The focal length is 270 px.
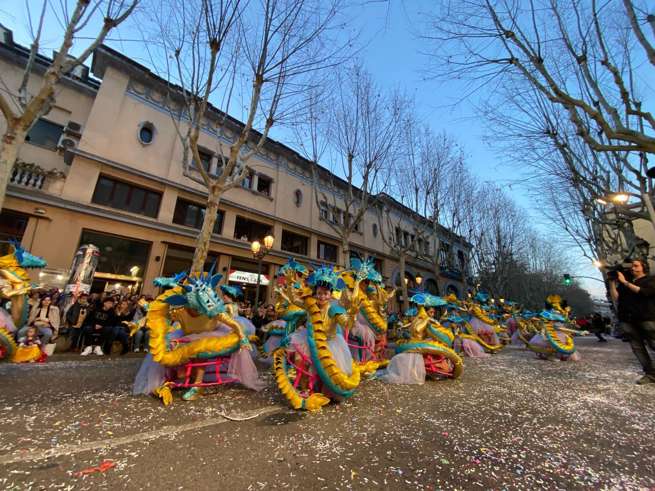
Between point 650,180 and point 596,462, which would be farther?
point 650,180

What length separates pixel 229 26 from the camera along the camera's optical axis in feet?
21.4

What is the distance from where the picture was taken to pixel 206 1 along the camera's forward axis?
6121mm

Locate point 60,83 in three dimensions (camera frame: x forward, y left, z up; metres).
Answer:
(11.77, 11.49, 6.97)

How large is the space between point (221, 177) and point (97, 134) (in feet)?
27.1

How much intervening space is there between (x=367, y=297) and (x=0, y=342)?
19.4 feet

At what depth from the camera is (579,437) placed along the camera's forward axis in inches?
97.9

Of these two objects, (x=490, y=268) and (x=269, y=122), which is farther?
(x=490, y=268)

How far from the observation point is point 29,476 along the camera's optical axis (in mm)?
1716

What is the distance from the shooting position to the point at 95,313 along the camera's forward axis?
22.6ft

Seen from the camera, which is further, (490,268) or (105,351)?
(490,268)

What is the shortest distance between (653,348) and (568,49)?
243 inches

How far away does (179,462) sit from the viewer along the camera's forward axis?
75.5 inches

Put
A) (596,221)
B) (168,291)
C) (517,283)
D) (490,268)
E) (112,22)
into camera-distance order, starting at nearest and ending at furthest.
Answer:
(168,291) → (112,22) → (596,221) → (490,268) → (517,283)

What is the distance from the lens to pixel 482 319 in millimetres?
9586

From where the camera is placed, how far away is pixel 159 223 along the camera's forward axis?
465 inches

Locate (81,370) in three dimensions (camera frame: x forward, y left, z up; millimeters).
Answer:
(4750, 4261, -2171)

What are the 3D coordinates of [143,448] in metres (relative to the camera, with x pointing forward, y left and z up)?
(2.09, 1.40, -1.55)

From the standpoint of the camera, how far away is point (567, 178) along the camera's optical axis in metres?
9.76

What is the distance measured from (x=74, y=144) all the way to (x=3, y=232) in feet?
13.2

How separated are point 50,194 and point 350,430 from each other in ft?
41.5

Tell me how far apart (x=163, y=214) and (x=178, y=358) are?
35.5 feet

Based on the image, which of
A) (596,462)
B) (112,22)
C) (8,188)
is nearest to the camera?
(596,462)
